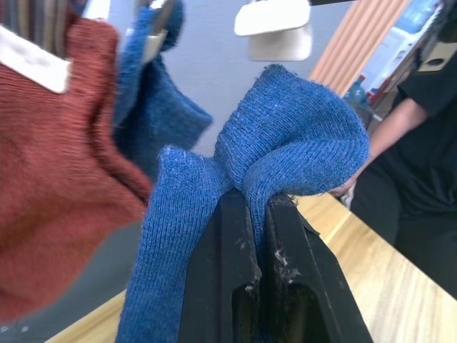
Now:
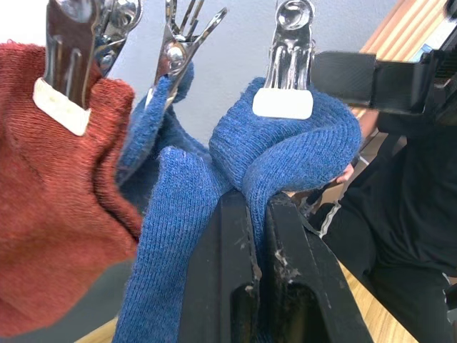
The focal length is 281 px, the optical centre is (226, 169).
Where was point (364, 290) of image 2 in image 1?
[386, 245]
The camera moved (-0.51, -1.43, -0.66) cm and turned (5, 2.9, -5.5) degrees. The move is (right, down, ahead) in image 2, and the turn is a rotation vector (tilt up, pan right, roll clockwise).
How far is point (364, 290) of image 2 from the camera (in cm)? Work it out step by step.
In image 1: (386, 245)
Lens distortion: small
With the camera's turn undone = (386, 245) rotated by (-5, -2.9, 5.5) degrees = (363, 284)
Disparity in y = 284 − 290 = -6 px, too small to triangulate
Depth by eye ≈ 54.3 cm
